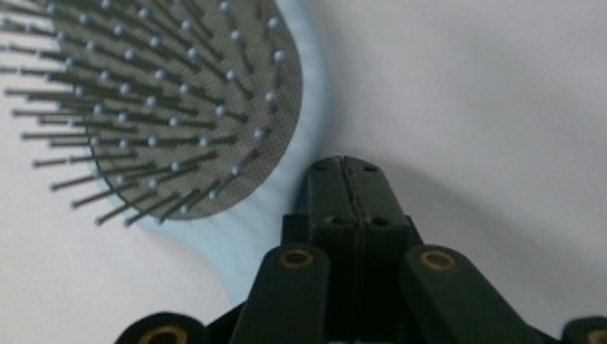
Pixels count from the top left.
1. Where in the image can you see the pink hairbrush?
can't see any pink hairbrush
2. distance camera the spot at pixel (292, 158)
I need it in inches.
about 3.7 inches
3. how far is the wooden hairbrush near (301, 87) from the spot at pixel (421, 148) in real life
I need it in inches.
wooden hairbrush not found
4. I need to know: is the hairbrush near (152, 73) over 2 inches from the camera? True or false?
true
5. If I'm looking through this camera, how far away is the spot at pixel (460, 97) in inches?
about 4.2 inches
